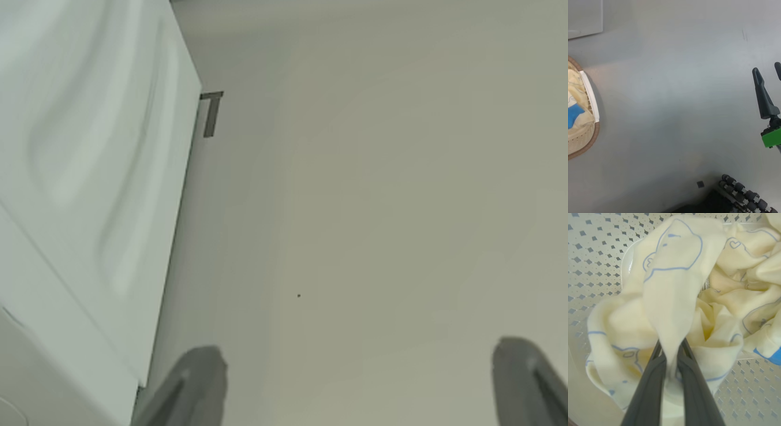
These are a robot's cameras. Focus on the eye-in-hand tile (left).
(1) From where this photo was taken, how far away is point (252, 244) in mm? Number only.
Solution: 634
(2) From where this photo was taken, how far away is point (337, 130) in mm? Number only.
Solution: 720
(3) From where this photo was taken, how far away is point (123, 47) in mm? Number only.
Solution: 585
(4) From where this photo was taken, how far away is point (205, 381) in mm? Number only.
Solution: 105
